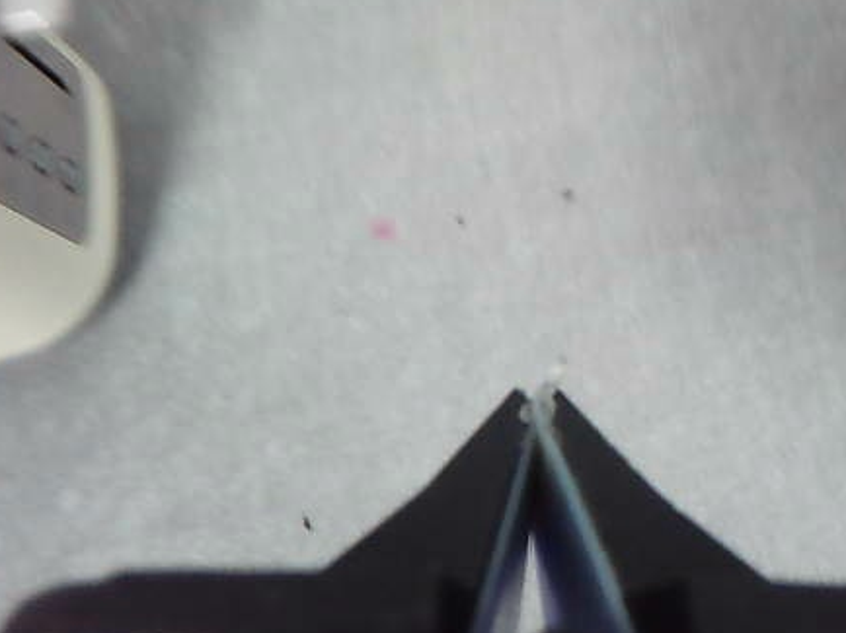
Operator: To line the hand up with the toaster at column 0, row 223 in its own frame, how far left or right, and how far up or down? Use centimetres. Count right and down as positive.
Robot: [-18.8, 3.3]
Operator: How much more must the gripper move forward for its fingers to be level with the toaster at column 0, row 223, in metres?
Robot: 0.169
